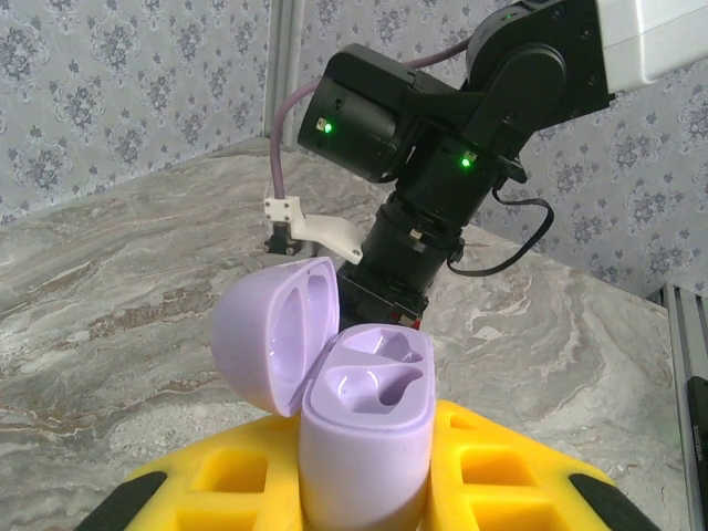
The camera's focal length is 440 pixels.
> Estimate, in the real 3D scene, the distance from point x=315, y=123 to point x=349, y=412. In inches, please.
8.8in.
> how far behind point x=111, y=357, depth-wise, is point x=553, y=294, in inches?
8.0in.
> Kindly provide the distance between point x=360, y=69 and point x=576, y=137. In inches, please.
19.7in.
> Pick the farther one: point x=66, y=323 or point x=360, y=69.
Point x=66, y=323.
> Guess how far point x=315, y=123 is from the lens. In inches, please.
10.2in.
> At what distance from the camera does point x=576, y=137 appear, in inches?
24.7in.
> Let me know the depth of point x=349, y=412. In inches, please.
2.4in.
